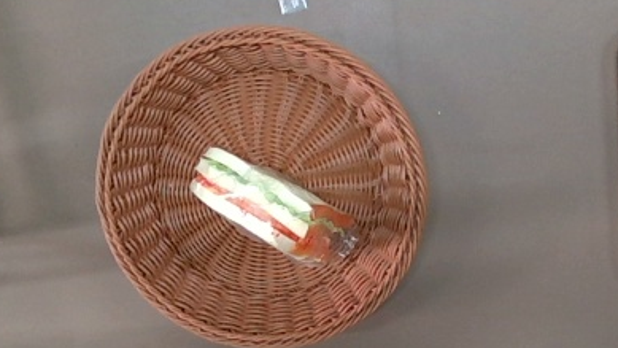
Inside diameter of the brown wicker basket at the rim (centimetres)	27.5
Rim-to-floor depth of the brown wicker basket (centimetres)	4.5
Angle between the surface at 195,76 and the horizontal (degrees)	59
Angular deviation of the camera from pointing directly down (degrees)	10
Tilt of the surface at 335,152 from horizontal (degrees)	1
